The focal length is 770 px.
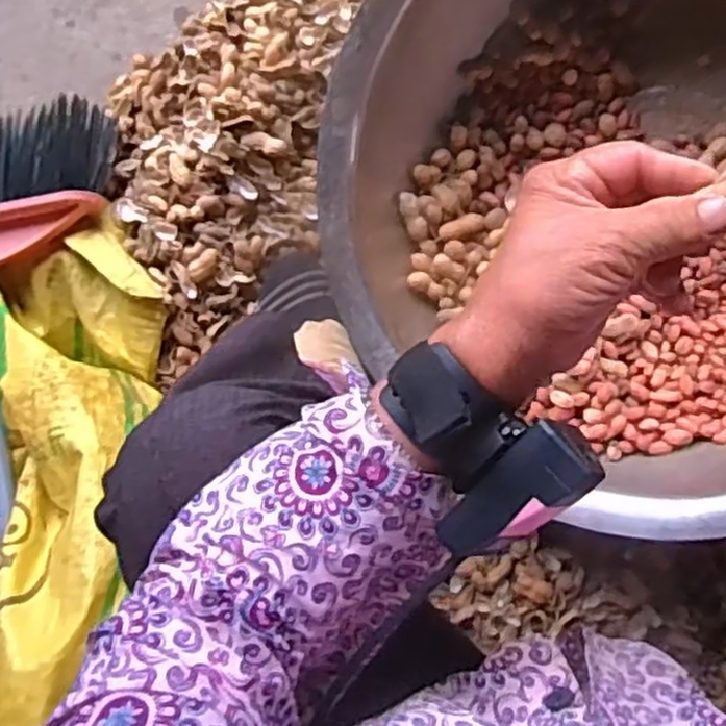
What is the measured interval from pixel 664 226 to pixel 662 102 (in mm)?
343

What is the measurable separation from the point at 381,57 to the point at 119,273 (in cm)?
33.1

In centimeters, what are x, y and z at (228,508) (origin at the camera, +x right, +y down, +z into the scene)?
(-5.3, 5.8, 32.9)

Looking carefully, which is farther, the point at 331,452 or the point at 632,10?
the point at 632,10

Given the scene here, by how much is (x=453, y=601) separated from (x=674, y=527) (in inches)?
9.60

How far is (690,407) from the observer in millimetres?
560

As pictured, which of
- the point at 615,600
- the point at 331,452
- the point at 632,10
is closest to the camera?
the point at 331,452

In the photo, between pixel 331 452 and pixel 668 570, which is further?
pixel 668 570

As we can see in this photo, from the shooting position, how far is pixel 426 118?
0.613 m

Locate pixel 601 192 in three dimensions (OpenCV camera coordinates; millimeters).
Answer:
(102, -73, 312)

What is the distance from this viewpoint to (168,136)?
0.749 meters

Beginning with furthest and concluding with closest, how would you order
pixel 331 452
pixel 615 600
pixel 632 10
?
1. pixel 615 600
2. pixel 632 10
3. pixel 331 452

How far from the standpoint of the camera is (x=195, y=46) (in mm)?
766

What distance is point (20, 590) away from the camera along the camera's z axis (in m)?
0.660

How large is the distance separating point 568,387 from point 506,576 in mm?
184

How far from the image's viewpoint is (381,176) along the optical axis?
1.987 feet

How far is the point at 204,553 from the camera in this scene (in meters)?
0.319

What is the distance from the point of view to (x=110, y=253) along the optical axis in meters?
0.757

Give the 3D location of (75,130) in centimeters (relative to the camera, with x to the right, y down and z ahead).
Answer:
(-26.5, -22.1, 73.9)

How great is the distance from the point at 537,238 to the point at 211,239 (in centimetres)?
50.4

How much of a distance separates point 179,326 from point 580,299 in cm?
52.7

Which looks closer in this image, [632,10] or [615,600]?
[632,10]

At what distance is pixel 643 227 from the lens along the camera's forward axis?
288mm
